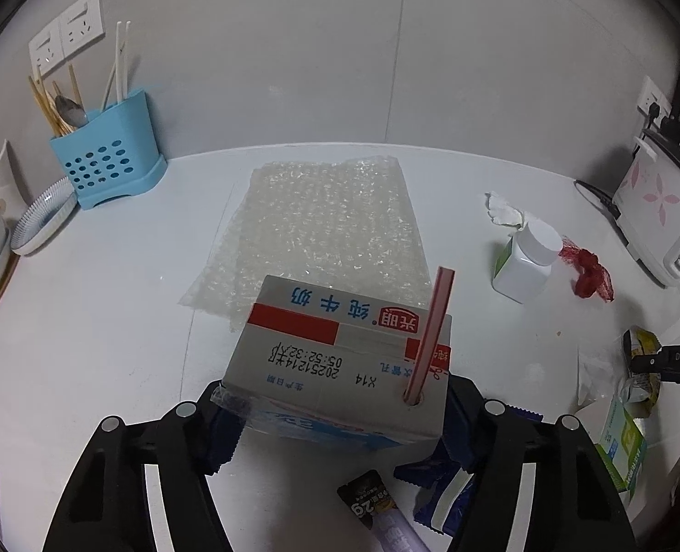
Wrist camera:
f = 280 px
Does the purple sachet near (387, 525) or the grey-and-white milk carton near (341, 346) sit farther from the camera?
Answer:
purple sachet
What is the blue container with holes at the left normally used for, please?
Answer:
It is normally used for holding and draining utensils such as chopsticks and spoons.
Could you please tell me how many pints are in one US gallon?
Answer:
Eight pints.
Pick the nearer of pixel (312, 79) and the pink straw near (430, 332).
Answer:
pink straw near (430, 332)
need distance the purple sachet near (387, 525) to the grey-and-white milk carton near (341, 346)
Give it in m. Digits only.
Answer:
0.133
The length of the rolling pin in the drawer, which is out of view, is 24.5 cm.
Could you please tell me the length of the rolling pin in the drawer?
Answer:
The rolling pin in the drawer is 24.5 cm long.
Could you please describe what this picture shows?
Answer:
Two black gripper arms reach over a cluttered white surface towards a printed carton, with bubble wrap, a blue utensil holder, a white bottle and various wrappers around it.
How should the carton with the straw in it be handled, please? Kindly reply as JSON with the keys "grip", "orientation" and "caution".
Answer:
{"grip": "hold both sides gently but firmly", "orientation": "keep the straw end facing up", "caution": "avoid squeezing, as any liquid inside could come out through the straw"}
